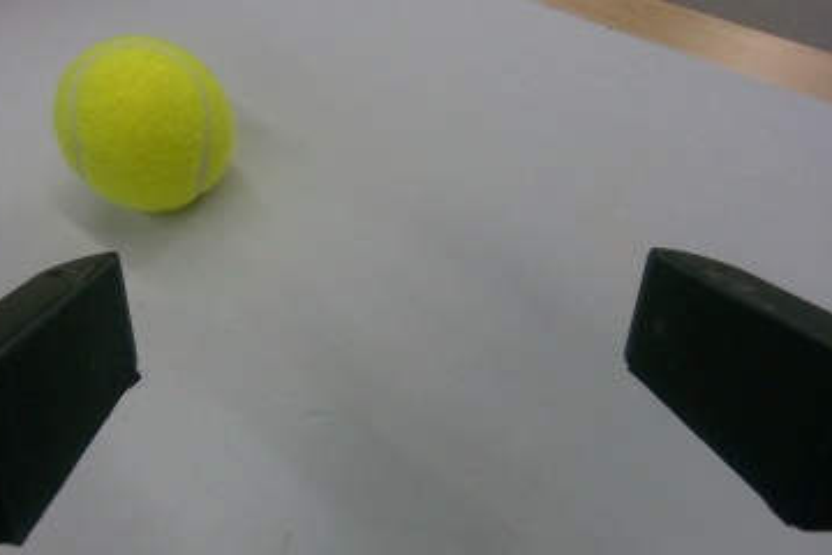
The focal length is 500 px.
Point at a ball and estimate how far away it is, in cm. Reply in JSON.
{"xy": [144, 123], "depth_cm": 17.4}
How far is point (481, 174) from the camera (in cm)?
23.3
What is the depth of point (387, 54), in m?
0.286
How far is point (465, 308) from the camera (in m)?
0.193
